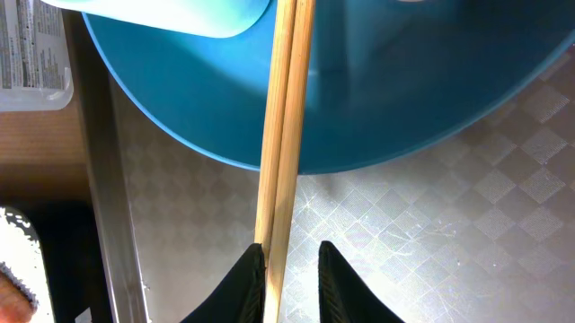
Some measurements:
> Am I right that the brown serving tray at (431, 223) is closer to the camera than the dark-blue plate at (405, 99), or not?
no
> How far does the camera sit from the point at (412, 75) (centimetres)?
Approximately 12.4 cm.
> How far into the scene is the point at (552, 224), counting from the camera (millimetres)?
The camera is 127 mm from the point at (552, 224).
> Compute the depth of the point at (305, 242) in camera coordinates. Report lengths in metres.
I'd say 0.165 m.
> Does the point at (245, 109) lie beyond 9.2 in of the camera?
no
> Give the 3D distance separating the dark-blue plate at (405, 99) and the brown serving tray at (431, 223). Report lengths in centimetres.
Around 6.5 cm.
